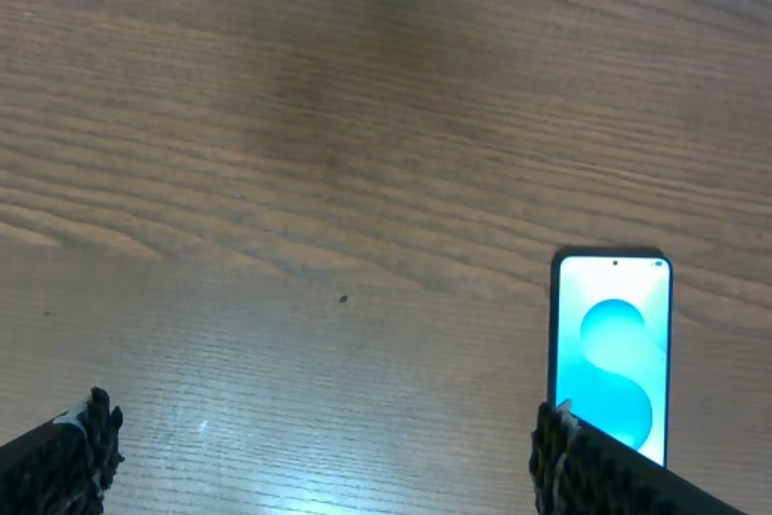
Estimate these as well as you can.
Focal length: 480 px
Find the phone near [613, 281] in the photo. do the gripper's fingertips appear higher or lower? lower
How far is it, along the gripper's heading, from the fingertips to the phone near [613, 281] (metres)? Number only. 0.195
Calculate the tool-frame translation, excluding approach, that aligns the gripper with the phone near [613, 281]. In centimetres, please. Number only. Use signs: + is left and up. -17.8, -6.8
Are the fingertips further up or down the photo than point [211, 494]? up
